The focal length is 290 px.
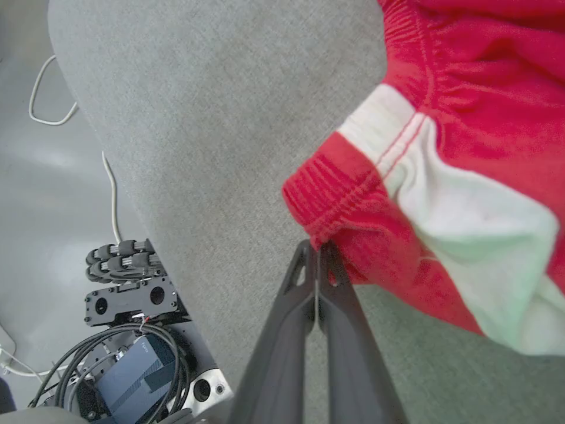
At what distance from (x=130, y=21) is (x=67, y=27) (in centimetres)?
9.8

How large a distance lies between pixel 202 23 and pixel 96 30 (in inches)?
4.75

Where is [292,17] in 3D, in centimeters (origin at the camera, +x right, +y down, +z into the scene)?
(0.5, -9.7, 14.3)

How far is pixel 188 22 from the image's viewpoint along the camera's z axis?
180mm

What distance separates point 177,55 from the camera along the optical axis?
0.182 m

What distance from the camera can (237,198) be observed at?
5.98 inches

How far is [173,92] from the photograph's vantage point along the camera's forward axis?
18.1 cm

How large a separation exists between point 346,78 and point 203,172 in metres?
0.089

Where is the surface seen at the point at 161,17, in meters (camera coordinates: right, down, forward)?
(-0.078, -0.126, 0.194)

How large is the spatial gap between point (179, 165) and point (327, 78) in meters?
0.098

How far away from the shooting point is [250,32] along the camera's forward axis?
155mm

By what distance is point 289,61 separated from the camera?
0.141m

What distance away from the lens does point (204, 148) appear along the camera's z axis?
165 millimetres

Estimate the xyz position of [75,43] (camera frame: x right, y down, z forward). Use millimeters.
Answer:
(-171, -139, 252)

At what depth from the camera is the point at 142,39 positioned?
0.202 m

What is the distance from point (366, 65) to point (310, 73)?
0.026m

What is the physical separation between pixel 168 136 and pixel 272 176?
0.262ft

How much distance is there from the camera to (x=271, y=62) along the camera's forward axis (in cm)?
14.6
